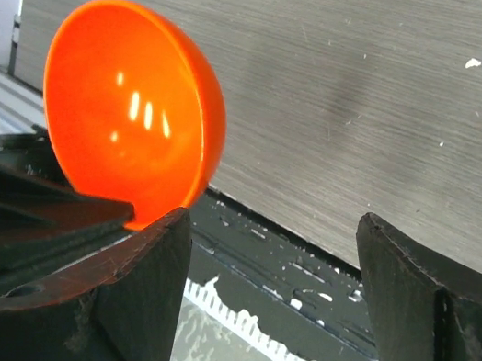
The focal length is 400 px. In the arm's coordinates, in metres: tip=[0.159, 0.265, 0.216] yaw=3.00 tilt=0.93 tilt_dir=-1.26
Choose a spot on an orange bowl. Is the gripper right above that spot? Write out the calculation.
Orange bowl: at (126, 104)
Spot straight below the gripper: (402, 179)
Gap right in the image: about -0.112 m
Gap up in the image: about 0.053 m
Image right, in the arm's axes = (cos(yaw), sin(yaw)) = (cos(3.00), sin(3.00)) = (-0.990, 0.141)
Image up, in the arm's axes = (-sin(yaw), cos(yaw)) = (-0.141, -0.990)
Move = gap right * image right + gap up * image up = -0.112 * (-0.990, 0.141) + 0.053 * (-0.141, -0.990) = (0.103, -0.068) m
Goal = tip + move = (0.159, 0.265) + (0.103, -0.068) = (0.262, 0.197) m
Length of the move = sqrt(0.103^2 + (-0.068)^2) = 0.123 m
Lined up (within 0.02 m)? 0.123 >= 0.02, so no
